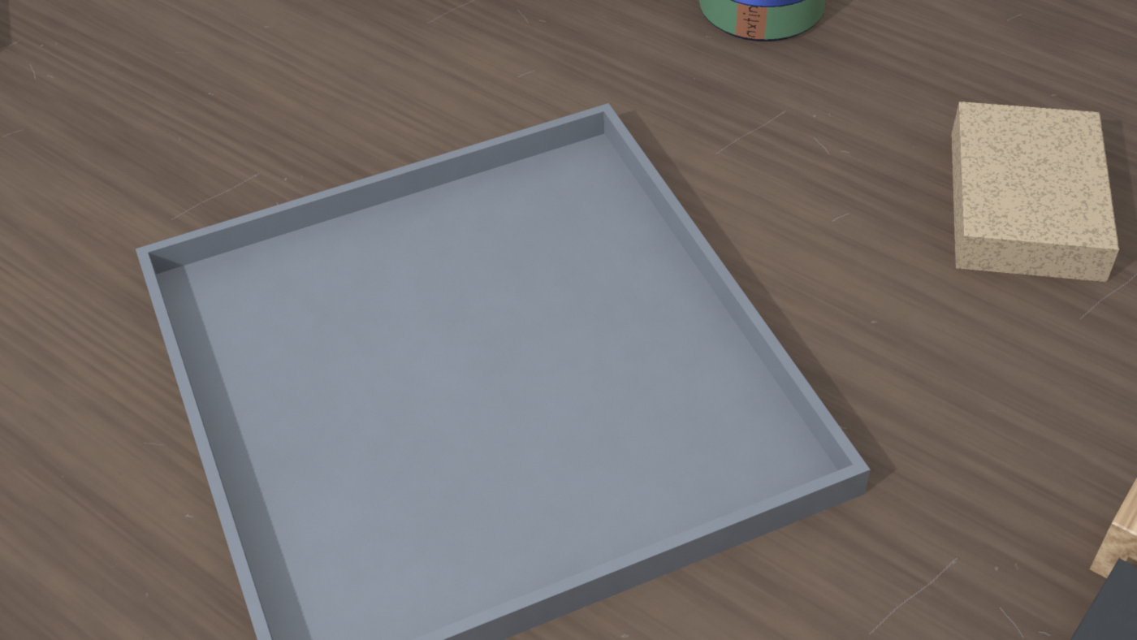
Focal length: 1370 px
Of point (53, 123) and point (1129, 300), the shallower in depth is point (1129, 300).
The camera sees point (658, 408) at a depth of 0.702 m.
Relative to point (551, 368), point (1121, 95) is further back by 0.135 m.
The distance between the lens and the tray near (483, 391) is 0.714 m.
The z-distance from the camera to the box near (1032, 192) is 0.763 m.
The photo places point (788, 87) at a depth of 0.873 m.
